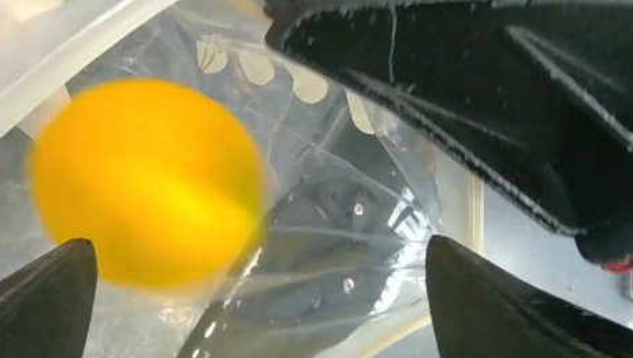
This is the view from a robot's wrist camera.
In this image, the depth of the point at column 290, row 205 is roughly 39.9 cm.
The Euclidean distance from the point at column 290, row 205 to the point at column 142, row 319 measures 12.4 cm.
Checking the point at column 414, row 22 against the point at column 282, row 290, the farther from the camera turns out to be the point at column 282, row 290.
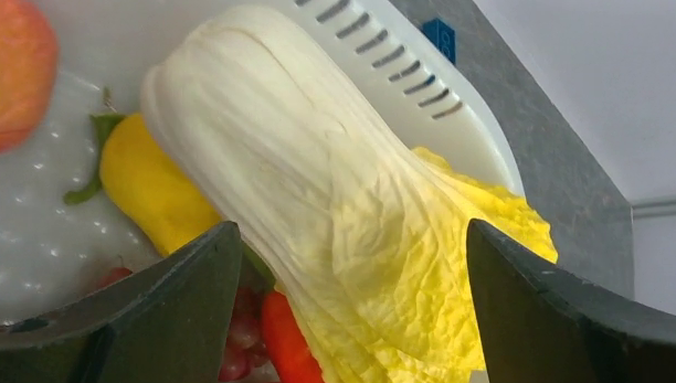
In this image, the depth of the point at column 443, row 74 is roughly 22.8 cm.
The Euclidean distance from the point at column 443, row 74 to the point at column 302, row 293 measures 12.3 cm.
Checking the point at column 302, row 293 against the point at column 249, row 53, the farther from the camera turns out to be the point at column 302, row 293.
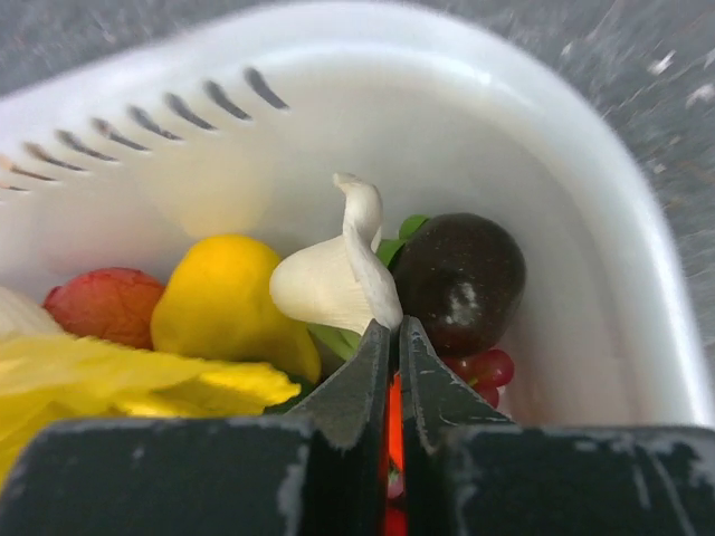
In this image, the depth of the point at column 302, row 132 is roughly 15.3 cm.
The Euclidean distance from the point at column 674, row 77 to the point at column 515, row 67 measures 17.5 cm.
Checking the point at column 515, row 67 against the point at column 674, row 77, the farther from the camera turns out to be the point at column 674, row 77.
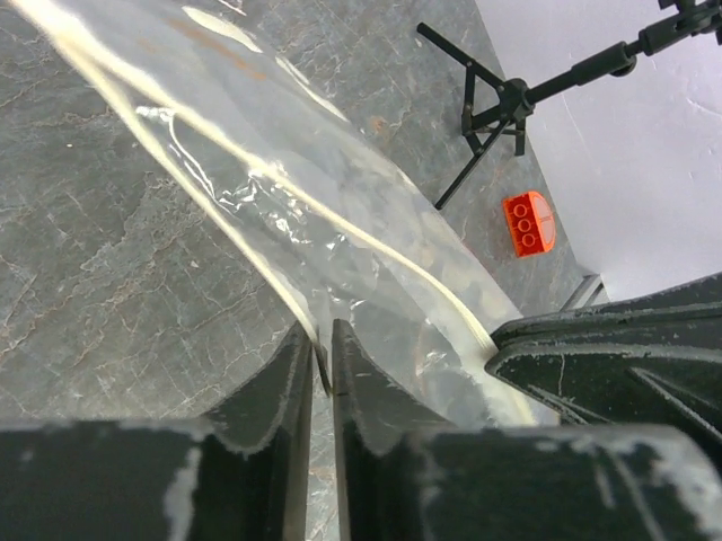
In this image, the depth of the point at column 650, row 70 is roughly 53.0 cm.
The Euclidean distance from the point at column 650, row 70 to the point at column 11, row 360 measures 61.6 cm.
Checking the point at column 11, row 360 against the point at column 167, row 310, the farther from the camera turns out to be the point at column 167, row 310.
